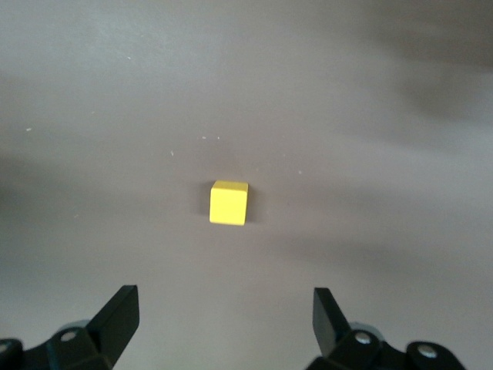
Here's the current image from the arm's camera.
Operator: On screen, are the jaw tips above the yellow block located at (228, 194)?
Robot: no
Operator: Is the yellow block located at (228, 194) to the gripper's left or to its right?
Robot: left
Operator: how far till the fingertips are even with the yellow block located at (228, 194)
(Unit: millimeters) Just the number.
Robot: 246
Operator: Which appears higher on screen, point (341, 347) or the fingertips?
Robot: the fingertips
